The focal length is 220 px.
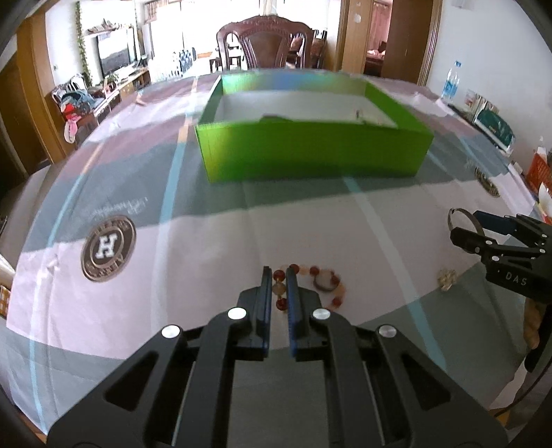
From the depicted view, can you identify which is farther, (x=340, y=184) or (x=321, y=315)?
(x=340, y=184)

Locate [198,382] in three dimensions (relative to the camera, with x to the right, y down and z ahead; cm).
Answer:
(-2.1, 4.4, 4.4)

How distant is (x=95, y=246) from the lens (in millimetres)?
174

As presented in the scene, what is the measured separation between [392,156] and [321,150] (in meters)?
0.093

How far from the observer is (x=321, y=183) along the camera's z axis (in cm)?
23.5

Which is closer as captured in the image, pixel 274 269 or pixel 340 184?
pixel 274 269

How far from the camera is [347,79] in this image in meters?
0.310

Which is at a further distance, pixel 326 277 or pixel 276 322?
pixel 326 277

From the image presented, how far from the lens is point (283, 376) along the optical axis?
0.120 metres

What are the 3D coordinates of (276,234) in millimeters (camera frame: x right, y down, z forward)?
(0, 10, 192)

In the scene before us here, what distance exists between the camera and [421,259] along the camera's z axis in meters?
0.175

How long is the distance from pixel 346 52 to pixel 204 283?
2.394 meters

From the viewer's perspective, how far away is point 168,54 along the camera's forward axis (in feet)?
10.692

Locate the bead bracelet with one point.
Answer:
(312,286)

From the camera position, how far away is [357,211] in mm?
211

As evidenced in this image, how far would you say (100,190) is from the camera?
0.227m

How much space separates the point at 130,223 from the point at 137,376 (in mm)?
195

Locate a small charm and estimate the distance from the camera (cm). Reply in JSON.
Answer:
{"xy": [446, 278], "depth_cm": 16.0}

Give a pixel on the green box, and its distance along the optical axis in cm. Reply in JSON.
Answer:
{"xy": [312, 160], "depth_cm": 21.8}

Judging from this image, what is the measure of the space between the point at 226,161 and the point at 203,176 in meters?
0.049
